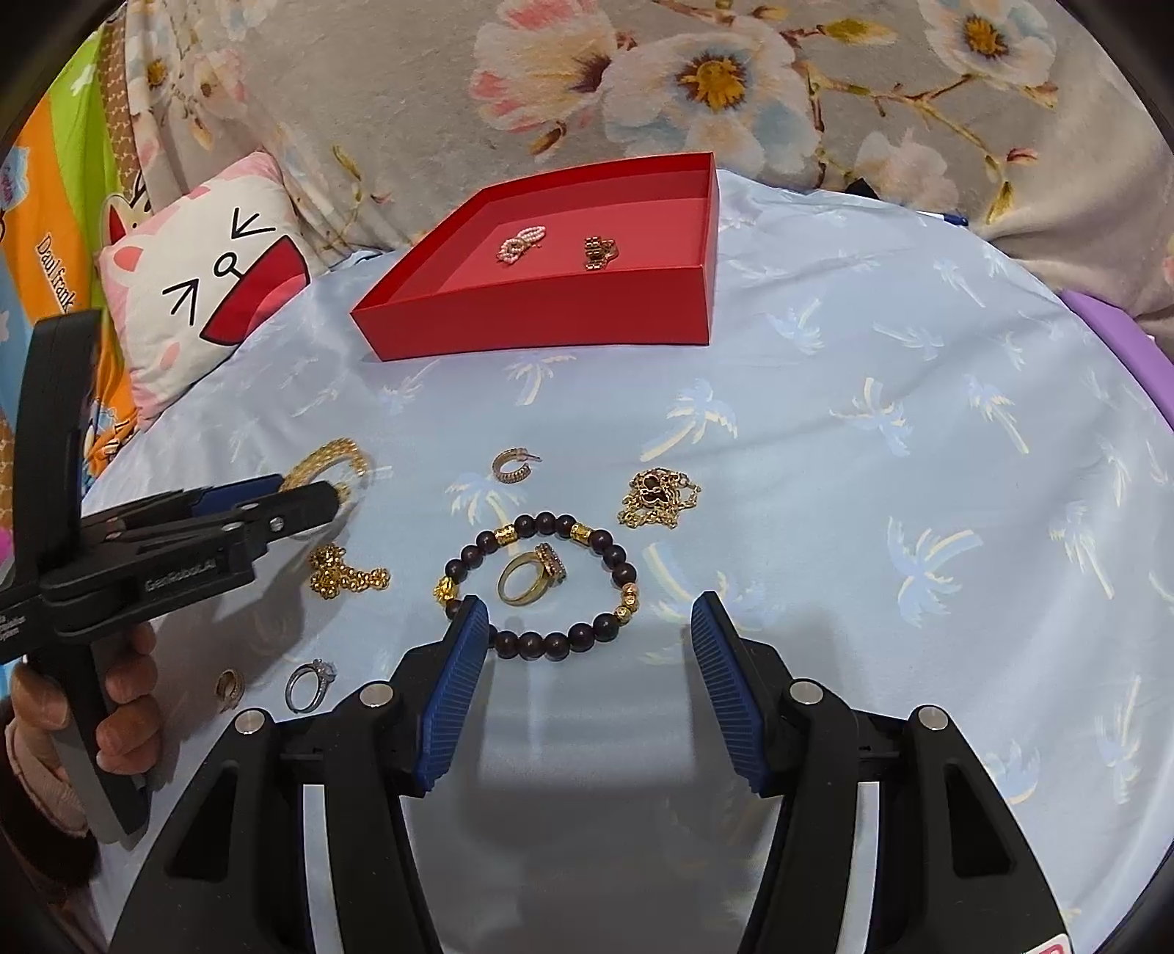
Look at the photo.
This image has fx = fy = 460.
(1) How wide must the gripper open to fit around the small gold pendant at [662, 492]?
Solution: 2.3 cm
(2) In terms of distance to the camera, which is greater: the red tray or the pale blue sheet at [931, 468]?
Solution: The red tray
